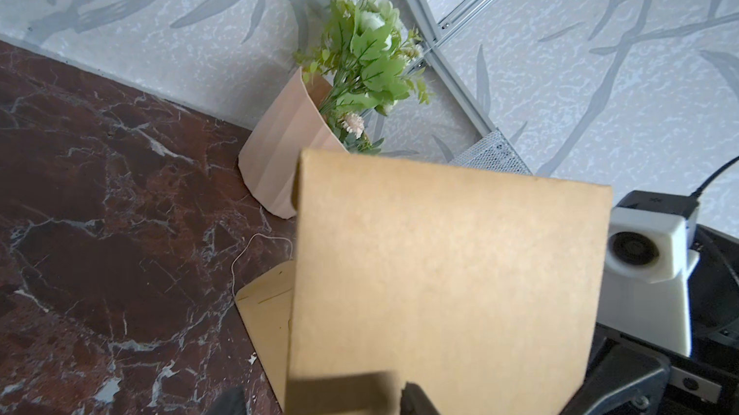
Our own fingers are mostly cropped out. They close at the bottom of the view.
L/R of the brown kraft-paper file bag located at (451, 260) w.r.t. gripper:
right
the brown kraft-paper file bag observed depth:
11.1 centimeters
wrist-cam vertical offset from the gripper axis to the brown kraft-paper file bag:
up 2.5 centimeters
